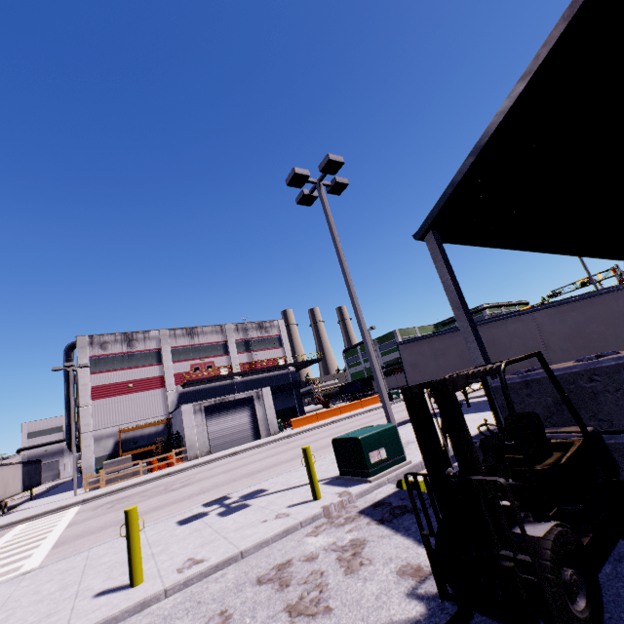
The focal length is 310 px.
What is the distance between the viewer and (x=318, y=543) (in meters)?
5.43

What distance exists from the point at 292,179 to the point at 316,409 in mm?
42599

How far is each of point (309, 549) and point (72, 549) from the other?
9287 mm

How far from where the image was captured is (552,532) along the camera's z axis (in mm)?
2711

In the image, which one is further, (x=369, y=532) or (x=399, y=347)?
(x=399, y=347)

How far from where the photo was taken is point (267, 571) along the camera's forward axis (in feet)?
16.1

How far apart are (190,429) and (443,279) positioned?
27.7m

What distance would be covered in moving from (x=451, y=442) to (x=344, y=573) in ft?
9.18

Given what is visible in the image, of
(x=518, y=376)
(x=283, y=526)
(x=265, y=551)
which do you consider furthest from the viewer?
(x=283, y=526)

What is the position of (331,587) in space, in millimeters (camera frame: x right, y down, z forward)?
(249, 3600, 4078)

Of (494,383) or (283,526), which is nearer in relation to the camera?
(494,383)

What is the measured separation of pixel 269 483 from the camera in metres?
10.5

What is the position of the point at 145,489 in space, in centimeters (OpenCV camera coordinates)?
(-999, 1069, 1875)

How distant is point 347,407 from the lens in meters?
37.6

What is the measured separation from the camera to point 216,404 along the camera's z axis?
3080 cm

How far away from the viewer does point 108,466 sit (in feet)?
81.2

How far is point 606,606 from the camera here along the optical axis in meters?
2.74

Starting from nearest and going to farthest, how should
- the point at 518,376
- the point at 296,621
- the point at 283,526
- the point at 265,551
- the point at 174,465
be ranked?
the point at 296,621 < the point at 518,376 < the point at 265,551 < the point at 283,526 < the point at 174,465

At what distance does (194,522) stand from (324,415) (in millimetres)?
28506

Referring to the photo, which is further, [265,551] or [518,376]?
[265,551]

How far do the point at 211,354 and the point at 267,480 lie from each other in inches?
1226

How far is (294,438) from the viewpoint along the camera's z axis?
26281 millimetres

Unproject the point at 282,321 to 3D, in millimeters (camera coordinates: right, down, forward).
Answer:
(-4453, 1387, 46719)
